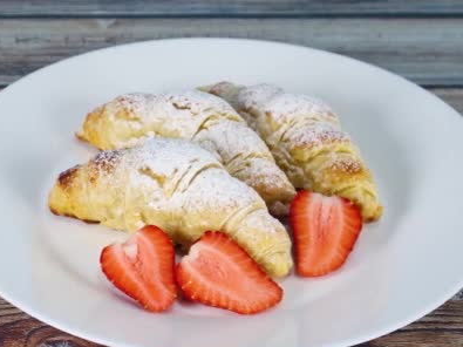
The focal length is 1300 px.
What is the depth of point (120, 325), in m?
0.535
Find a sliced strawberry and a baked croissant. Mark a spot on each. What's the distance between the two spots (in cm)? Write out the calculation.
Sliced strawberry: at (225, 277), depth ≈ 55.3 cm
Baked croissant: at (171, 197), depth ≈ 59.4 cm
Offset across the image ≈ 4.0 cm
Depth offset = 59.4 − 55.3 = 4.1 cm
Distance = √(offset across the image² + depth offset²) = √(4.0² + 4.1²) = 5.7 cm
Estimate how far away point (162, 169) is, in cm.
59.8
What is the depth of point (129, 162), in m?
0.611
